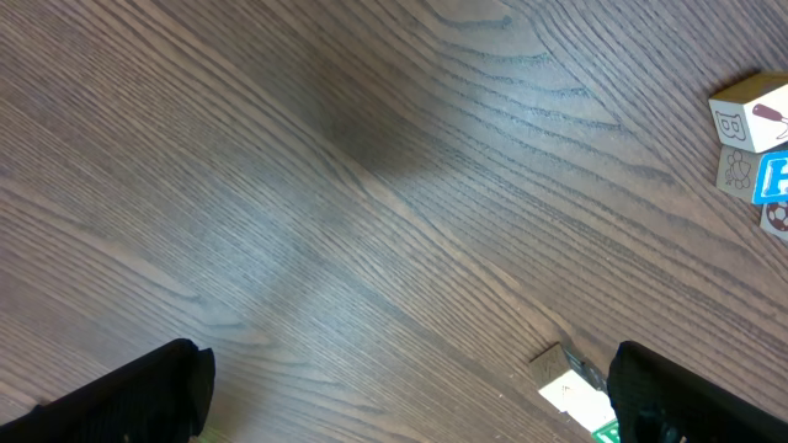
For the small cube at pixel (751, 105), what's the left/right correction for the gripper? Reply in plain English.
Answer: Probably 0.19 meters to the right.
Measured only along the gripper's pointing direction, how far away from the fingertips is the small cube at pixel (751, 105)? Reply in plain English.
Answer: About 0.14 meters, forward only.
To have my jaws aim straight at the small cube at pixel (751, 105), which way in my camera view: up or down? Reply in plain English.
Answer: Should be up.
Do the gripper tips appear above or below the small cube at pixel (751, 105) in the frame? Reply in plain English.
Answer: The gripper tips appear below the small cube at pixel (751, 105) in the frame.
